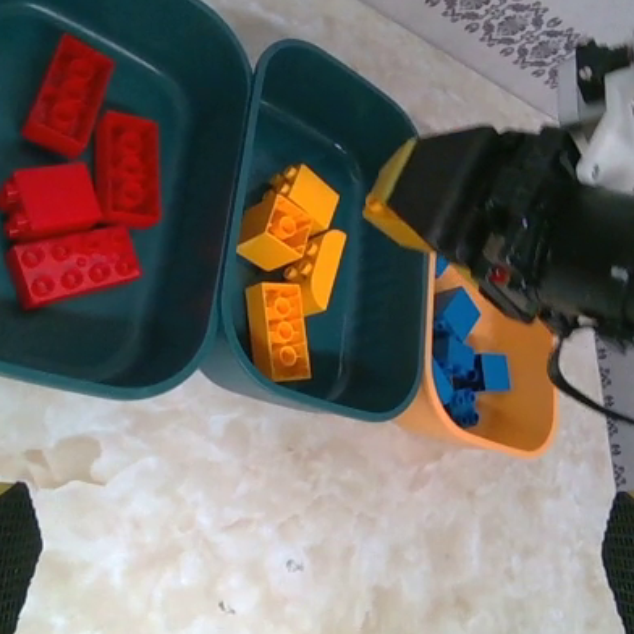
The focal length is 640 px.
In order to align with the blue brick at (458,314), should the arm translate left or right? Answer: Right
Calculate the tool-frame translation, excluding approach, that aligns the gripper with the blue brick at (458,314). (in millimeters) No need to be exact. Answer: Right by 113mm / down by 177mm
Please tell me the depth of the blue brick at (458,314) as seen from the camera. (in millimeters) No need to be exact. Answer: About 521mm
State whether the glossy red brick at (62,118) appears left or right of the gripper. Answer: Left
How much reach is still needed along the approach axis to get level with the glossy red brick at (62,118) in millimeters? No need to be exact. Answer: About 294mm
